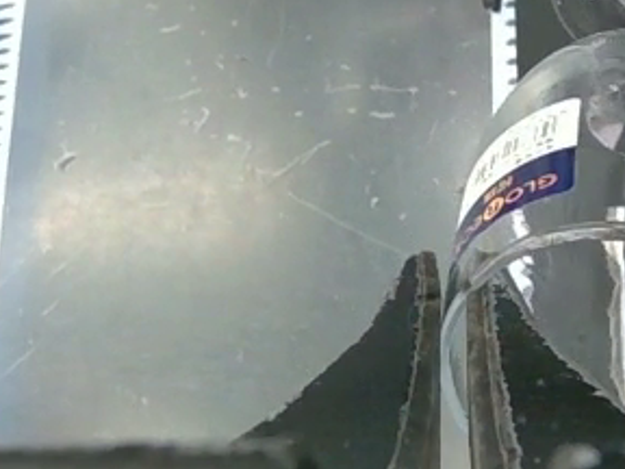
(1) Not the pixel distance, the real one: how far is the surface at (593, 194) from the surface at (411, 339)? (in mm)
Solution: 45 millimetres.
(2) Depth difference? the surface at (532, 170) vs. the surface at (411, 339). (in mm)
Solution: 35 millimetres.
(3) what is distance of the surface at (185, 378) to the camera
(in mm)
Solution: 554 millimetres.
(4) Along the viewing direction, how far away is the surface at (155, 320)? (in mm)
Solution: 571 millimetres.
